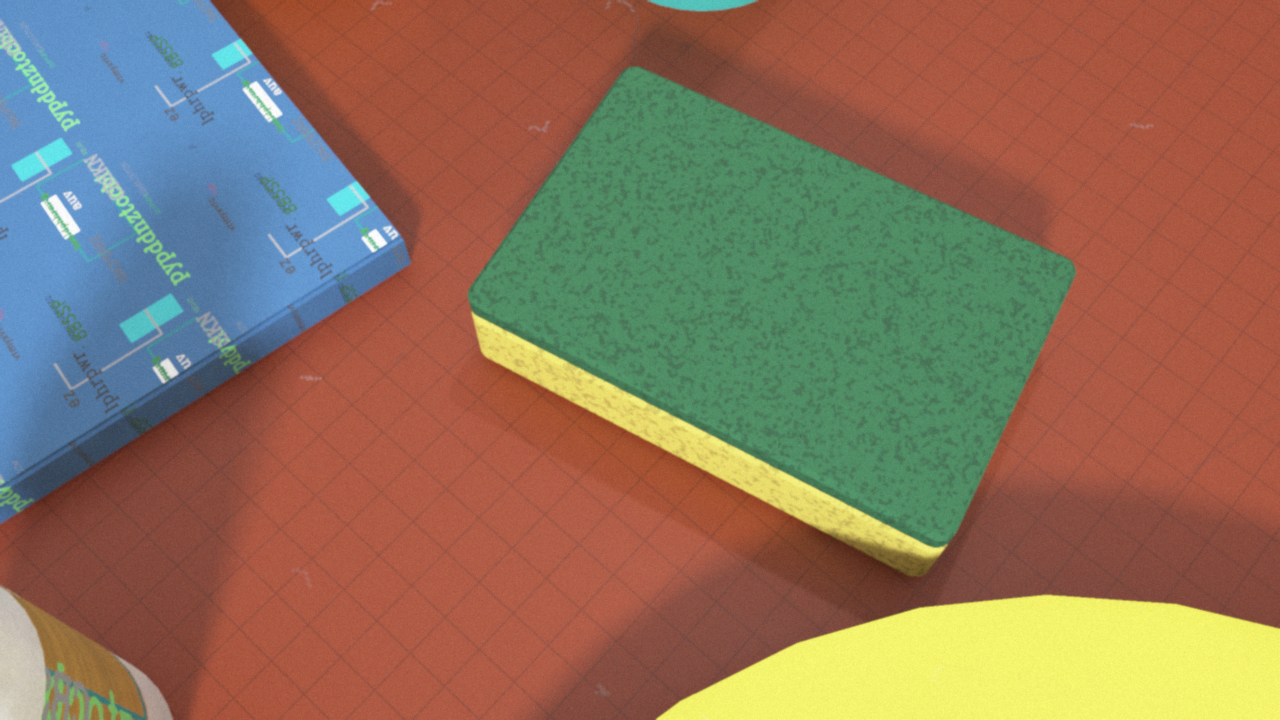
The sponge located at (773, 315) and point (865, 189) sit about 0.036 m from each other.
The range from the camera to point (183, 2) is 0.297 m.
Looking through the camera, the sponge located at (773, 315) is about 0.244 m away.
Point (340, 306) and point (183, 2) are 0.088 m apart.
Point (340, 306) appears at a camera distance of 0.273 m.
